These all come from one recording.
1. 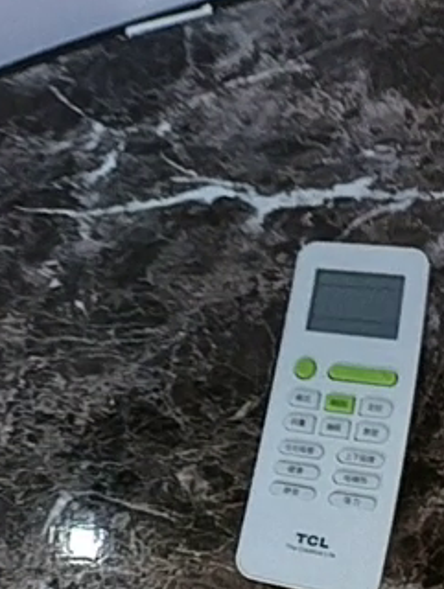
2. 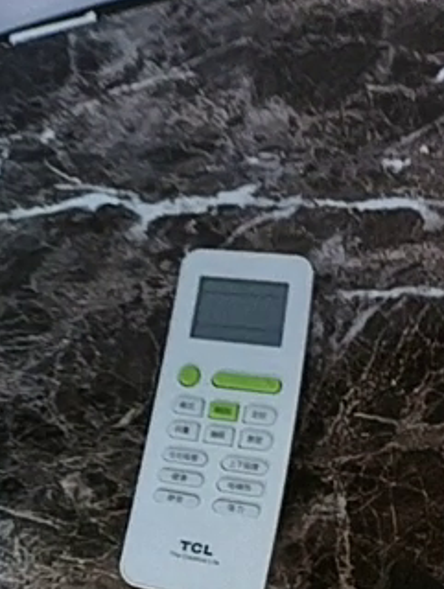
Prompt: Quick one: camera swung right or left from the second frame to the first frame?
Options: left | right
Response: left

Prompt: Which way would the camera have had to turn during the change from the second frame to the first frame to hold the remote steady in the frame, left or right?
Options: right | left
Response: right

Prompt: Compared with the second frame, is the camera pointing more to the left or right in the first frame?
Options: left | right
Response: left

